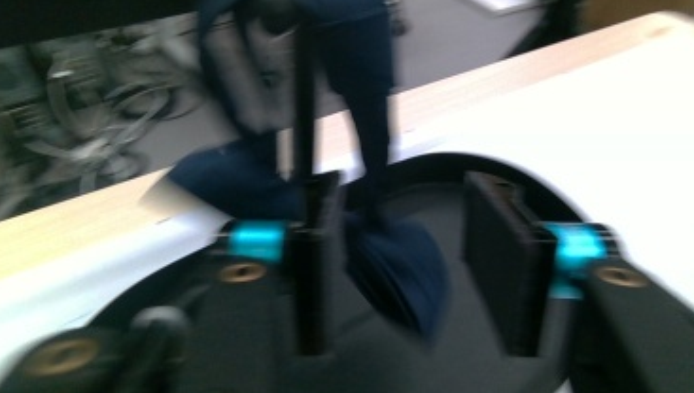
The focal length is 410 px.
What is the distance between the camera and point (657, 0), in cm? Roughly 160.5 centimetres from the viewpoint.
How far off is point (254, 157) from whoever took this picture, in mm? Around 117 millimetres.
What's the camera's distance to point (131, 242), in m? Close to 0.266 metres.
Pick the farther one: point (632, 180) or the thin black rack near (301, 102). It would be point (632, 180).
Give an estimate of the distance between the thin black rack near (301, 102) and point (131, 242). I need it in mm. Roughly 210 millimetres.
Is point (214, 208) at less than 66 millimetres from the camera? No
